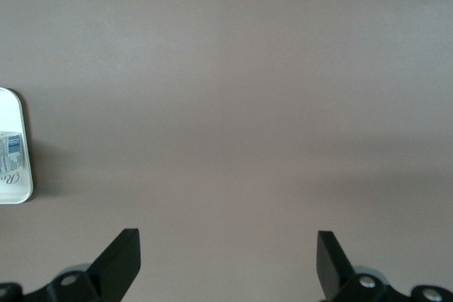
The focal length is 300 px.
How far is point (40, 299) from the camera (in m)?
0.102
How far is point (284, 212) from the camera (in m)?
0.565
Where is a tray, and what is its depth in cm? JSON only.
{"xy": [19, 115], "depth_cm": 54.6}
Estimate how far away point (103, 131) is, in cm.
55.3
